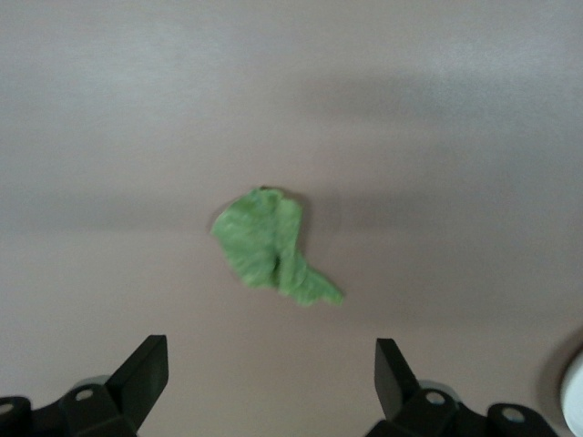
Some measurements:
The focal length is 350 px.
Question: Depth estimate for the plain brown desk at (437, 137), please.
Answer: approximately 31.7 cm

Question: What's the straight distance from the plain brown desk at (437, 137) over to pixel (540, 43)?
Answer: approximately 10.8 cm

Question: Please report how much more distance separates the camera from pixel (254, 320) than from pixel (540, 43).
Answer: approximately 9.1 cm

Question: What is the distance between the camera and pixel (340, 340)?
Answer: approximately 39.6 cm

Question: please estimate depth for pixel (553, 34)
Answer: approximately 29.0 cm

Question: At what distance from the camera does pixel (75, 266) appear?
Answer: approximately 35.2 cm

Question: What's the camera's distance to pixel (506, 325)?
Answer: approximately 39.6 cm

